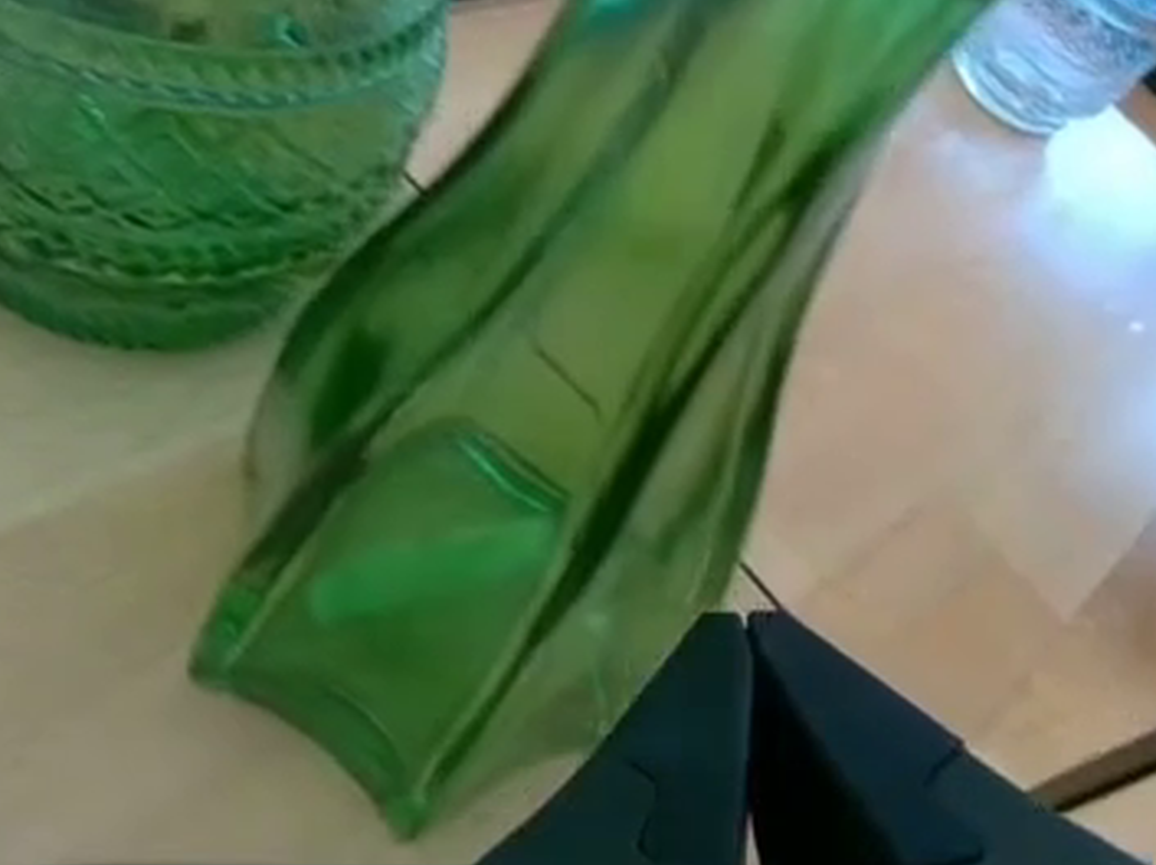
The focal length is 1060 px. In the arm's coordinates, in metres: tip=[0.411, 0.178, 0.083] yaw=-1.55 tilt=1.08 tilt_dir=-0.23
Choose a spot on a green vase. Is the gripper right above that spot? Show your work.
Green vase: pixel (129, 47)
Going straight down, the gripper lands at: (563, 817)
Offset right in the image ~ -0.073 m
Offset up in the image ~ 0.050 m
Image right, in the arm's axes = (cos(yaw), sin(yaw)) = (cos(-1.55), sin(-1.55)) = (0.021, -1.000)
Image up, in the arm's axes = (-sin(yaw), cos(yaw)) = (1.000, 0.021)
Move = offset right * image right + offset up * image up = -0.073 * (0.021, -1.000) + 0.050 * (1.000, 0.021) = (0.048, 0.074) m
Goal = tip + move = (0.411, 0.178) + (0.048, 0.074) = (0.459, 0.252) m
Distance to move = sqrt(0.048**2 + 0.074**2) = 0.088 m
Lined up (within 0.02 m)? 0.088 >= 0.02, so no
